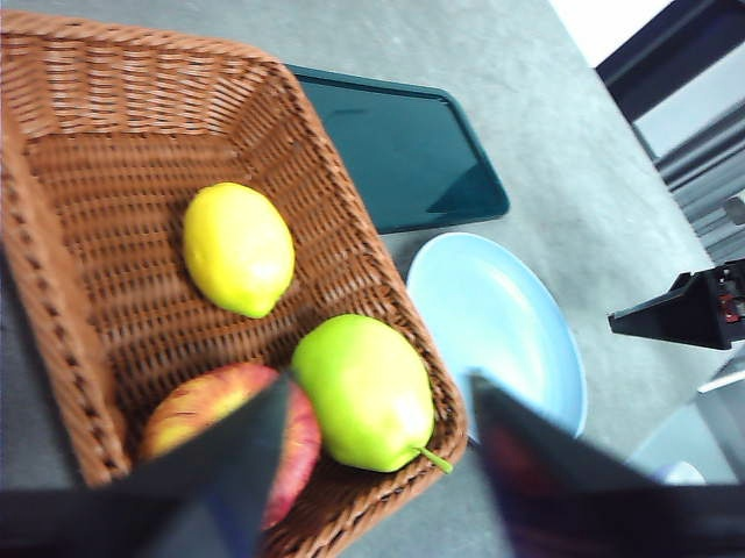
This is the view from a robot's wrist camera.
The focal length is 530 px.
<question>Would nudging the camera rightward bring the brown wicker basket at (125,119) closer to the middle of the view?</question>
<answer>no</answer>
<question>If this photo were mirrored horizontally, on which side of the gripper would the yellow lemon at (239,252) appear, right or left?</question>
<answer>right</answer>
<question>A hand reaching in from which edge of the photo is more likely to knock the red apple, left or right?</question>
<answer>left</answer>
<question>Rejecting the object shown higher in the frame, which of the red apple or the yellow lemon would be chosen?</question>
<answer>the red apple</answer>
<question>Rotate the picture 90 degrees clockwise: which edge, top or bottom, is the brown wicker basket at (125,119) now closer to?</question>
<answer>top</answer>
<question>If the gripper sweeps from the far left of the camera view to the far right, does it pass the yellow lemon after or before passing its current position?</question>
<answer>before</answer>
